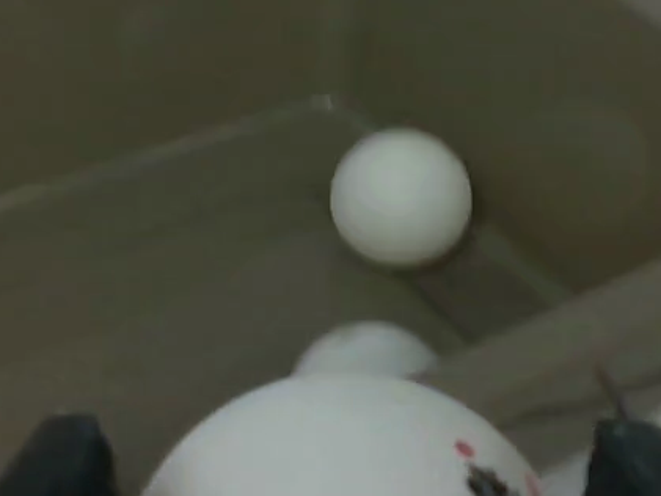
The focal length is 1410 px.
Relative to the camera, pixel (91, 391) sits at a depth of 36 cm.
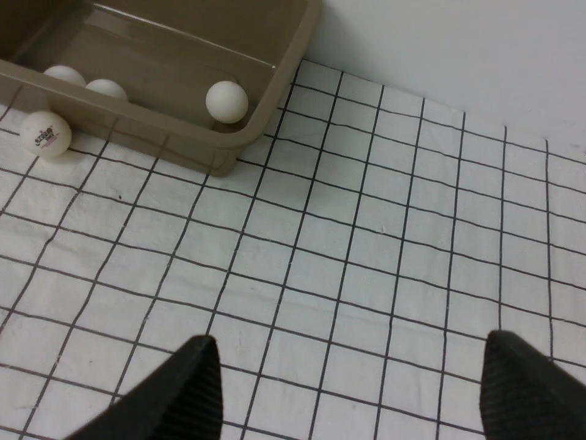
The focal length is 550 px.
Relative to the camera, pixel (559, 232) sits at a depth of 55 cm.
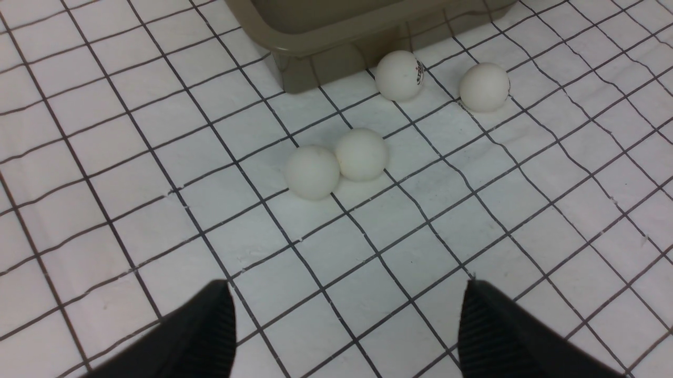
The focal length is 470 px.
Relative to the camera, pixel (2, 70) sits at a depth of 37 cm.
